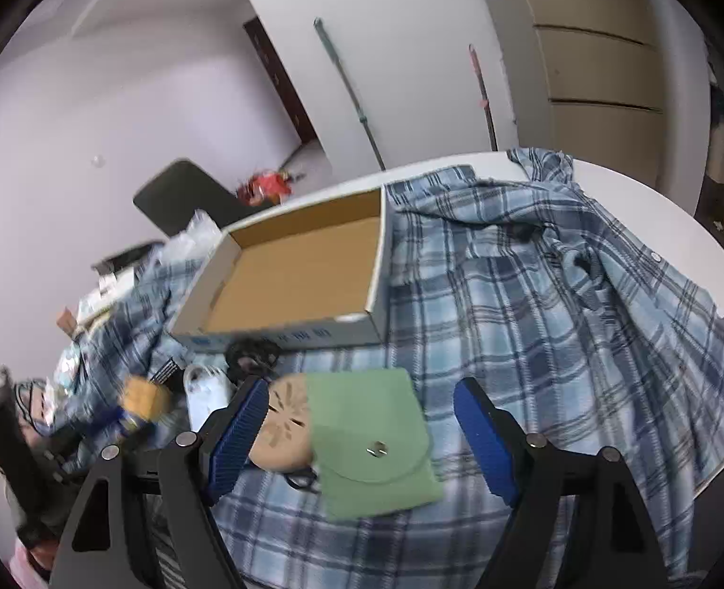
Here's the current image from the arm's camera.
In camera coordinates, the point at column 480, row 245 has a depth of 250 millimetres.
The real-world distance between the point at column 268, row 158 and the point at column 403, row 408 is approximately 3527 millimetres.
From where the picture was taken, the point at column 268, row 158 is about 3059 millimetres away.
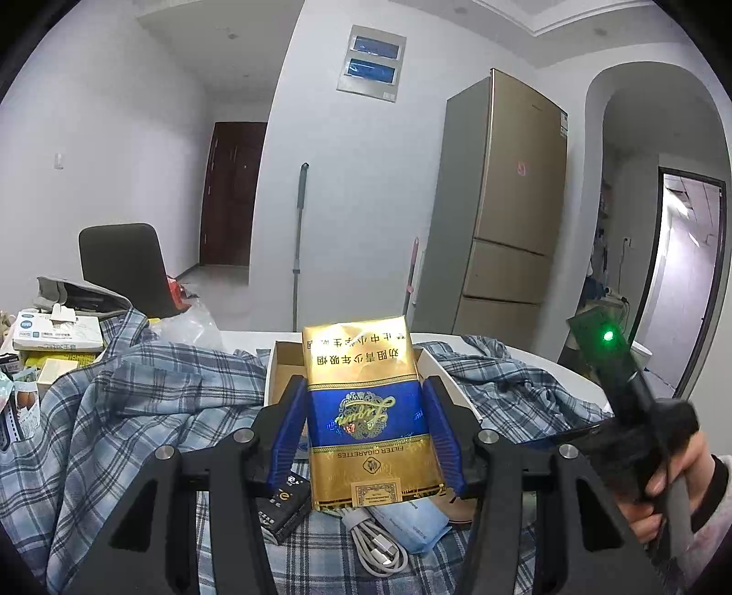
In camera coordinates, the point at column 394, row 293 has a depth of 1605 millimetres.
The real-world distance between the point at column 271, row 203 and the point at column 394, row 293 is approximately 836 millimetres.
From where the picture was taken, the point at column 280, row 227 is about 1346 millimetres away.
